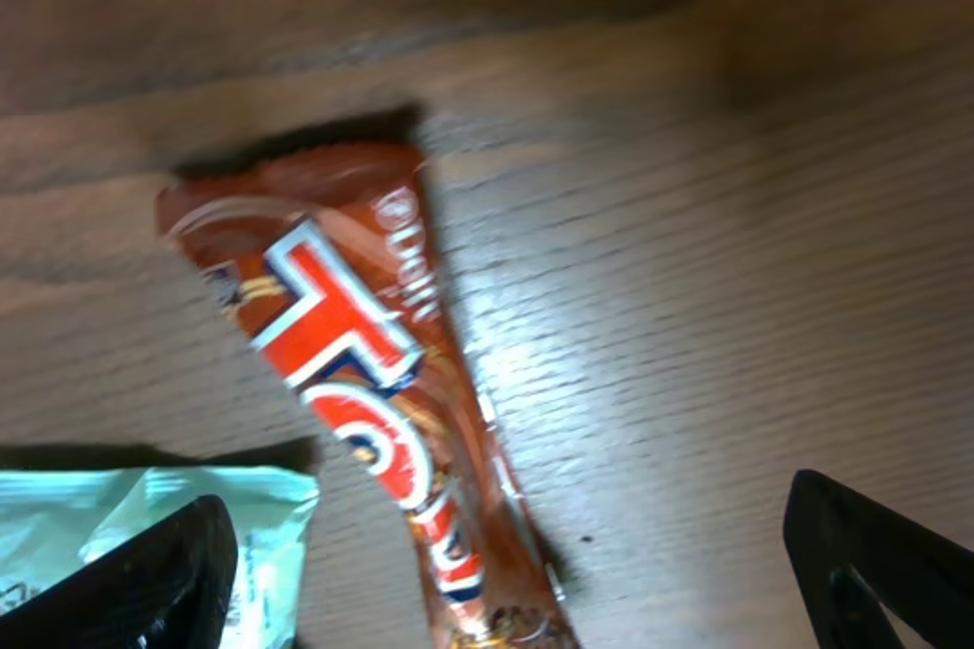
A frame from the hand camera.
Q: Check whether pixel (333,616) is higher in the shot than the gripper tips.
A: No.
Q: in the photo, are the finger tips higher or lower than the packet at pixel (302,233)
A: The finger tips are lower in the photo.
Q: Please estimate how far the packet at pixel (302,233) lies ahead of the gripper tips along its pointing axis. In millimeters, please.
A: 30 mm in the pointing direction.
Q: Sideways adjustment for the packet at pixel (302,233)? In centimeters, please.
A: 3.5 cm to the left, roughly.
